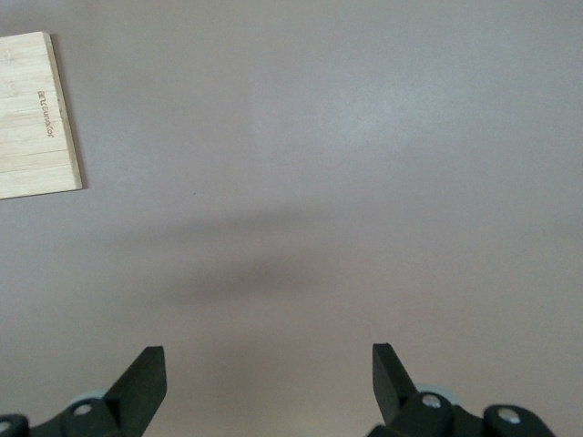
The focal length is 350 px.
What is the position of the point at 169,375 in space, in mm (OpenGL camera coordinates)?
(-220, -277, -623)

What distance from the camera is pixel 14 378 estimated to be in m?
0.648

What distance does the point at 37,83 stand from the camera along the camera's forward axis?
53.2cm

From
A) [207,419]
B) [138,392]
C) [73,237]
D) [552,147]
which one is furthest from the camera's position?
[207,419]

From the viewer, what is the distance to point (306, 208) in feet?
1.811

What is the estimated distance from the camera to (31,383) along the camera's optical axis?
64.8 centimetres

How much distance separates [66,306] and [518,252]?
29.85 inches

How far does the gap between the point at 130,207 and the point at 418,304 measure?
493 mm

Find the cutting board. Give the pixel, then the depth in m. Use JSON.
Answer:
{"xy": [32, 118], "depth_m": 0.542}

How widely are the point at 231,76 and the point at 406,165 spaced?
11.56 inches

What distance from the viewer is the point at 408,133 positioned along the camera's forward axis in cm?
52.0

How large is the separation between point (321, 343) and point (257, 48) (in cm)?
47.6

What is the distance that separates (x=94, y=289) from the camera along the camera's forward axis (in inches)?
23.81

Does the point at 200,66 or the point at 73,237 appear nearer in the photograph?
the point at 200,66

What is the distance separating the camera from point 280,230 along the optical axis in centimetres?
56.2

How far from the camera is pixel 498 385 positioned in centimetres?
57.9

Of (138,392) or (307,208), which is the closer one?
(138,392)

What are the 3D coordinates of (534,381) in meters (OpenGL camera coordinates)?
(0.394, -0.266, -0.572)
